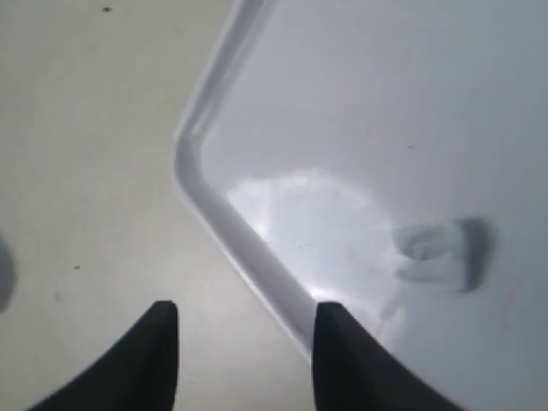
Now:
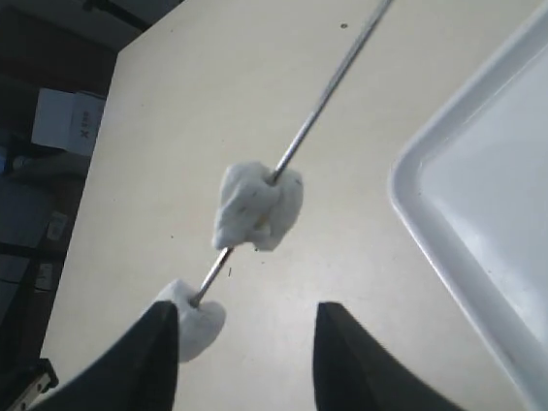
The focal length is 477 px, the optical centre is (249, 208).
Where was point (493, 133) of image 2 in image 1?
[251, 100]
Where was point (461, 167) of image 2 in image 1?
[231, 140]
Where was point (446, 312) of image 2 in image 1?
[243, 293]
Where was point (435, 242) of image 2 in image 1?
[221, 223]
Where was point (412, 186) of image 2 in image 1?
[196, 169]
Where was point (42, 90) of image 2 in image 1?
out of view
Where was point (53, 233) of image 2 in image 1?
out of view
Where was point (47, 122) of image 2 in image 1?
out of view
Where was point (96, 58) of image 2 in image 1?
out of view
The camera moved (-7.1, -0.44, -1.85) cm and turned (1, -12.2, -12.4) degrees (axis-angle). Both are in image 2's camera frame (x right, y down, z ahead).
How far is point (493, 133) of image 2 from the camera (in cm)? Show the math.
Same point in image 1: (251, 100)
Lens distortion: small
Without the rotation = (251, 100) rotated by (-1, 12.2, 12.4) degrees = (376, 120)
Disparity in x = 376 - 493 = -117 px
Pixels from centre = 376 - 249 = 127 px
Depth = (focal length * move right - pixels from centre * move ahead) / disparity = (477 * (-7.1) - 127 * (-1.85)) / (-117) = (-3386.7 - (-234.95)) / (-117) = -3151.75 / (-117) = 26.9 cm
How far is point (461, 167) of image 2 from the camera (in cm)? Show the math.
Same point in image 1: (231, 140)
Lens distortion: small
Without the rotation = (231, 140) rotated by (-1, 12.2, 12.4) degrees = (347, 156)
Disparity in x = 347 - 461 = -114 px
Pixels from centre = 347 - 249 = 98 px
Depth = (focal length * move right - pixels from centre * move ahead) / disparity = (477 * (-7.1) - 98 * (-1.85)) / (-114) = (-3386.7 - (-181.3)) / (-114) = -3205.4 / (-114) = 28.1 cm
